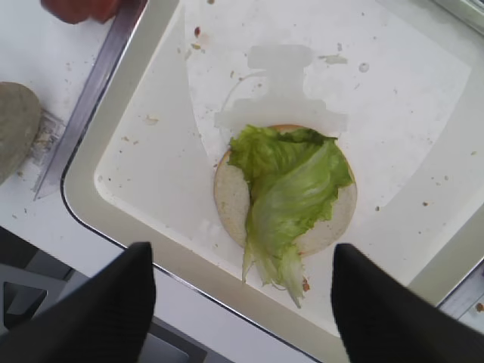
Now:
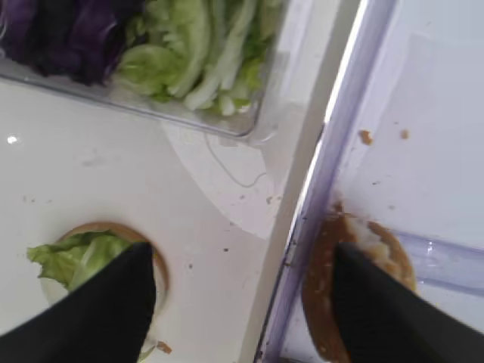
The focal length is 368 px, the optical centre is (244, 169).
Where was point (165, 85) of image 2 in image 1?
out of view
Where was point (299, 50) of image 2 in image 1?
out of view
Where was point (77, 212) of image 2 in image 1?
[283, 110]
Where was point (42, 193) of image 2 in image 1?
[256, 74]
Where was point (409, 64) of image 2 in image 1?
out of view
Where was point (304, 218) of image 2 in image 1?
out of view
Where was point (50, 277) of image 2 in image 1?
[235, 169]
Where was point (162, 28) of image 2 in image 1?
out of view
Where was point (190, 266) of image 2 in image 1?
[375, 209]
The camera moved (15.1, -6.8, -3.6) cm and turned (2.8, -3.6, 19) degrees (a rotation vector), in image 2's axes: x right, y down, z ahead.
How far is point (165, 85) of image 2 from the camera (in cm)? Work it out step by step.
Same point in image 1: out of view, so can't triangulate
Estimated depth: about 21.7 cm
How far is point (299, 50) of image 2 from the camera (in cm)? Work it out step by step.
Same point in image 1: out of view, so can't triangulate
Estimated depth: about 23.5 cm
